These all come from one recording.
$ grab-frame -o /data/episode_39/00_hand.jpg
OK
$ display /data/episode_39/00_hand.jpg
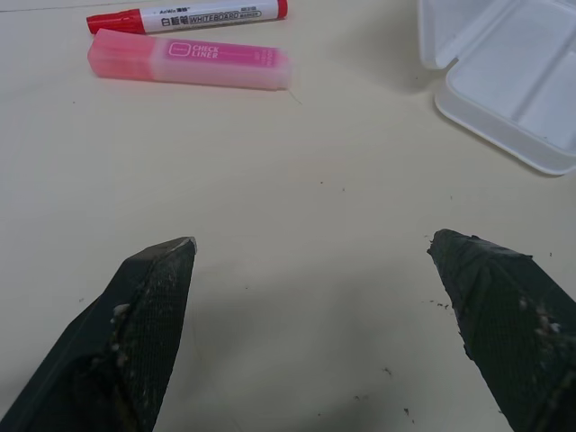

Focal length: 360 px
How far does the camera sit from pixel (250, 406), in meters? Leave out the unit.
0.115
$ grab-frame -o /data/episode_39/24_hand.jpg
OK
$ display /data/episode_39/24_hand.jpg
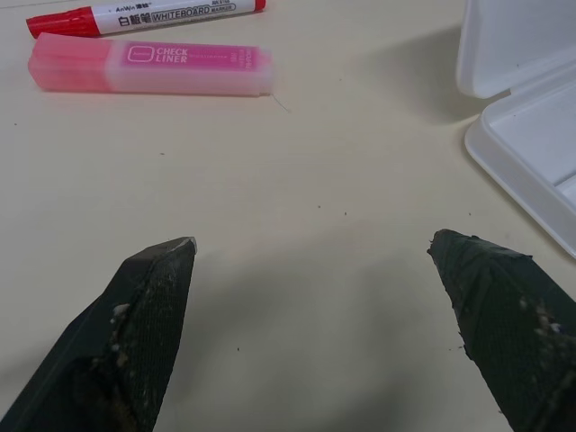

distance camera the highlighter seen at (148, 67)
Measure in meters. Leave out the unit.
0.157
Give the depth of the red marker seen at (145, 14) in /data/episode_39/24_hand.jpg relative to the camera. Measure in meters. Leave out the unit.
0.180
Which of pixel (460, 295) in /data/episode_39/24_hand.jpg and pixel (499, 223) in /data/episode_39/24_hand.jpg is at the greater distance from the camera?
pixel (499, 223) in /data/episode_39/24_hand.jpg
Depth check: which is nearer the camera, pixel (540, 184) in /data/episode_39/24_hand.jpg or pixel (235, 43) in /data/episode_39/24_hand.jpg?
pixel (540, 184) in /data/episode_39/24_hand.jpg
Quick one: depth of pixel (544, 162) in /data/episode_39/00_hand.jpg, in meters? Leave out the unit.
0.187
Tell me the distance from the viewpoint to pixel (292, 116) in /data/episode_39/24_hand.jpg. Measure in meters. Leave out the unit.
0.165
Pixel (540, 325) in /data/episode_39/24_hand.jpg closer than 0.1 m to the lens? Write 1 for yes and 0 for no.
1
